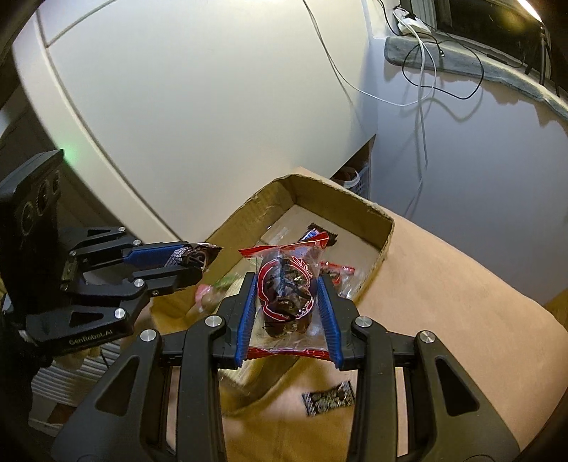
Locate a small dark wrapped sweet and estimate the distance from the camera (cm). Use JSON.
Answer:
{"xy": [328, 397], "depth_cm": 16.1}

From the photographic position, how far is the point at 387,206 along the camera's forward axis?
0.80 m

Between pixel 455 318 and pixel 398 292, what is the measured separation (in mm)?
80

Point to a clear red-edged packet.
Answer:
[285, 295]

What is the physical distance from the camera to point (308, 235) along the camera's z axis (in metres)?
0.26

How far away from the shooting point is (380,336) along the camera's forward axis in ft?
0.21

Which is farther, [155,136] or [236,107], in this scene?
[236,107]

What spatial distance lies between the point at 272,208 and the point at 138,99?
0.23 meters

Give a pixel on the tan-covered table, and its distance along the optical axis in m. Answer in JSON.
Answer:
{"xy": [443, 302], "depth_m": 0.187}

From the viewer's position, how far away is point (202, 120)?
0.25 m

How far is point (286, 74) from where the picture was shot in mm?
300

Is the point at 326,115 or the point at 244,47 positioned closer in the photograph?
the point at 244,47

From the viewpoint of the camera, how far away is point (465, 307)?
17.3cm

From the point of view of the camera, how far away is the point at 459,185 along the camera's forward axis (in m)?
0.48

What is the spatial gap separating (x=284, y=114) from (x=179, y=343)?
0.37 metres

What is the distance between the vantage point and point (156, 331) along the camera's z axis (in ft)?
0.21

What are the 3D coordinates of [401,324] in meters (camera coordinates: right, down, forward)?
(0.122, 0.105, 0.191)

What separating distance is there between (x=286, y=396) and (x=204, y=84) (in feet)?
1.23

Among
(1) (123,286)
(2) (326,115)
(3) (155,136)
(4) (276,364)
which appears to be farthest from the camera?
(2) (326,115)

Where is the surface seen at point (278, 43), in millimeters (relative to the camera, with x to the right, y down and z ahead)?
(-12, -285, 257)
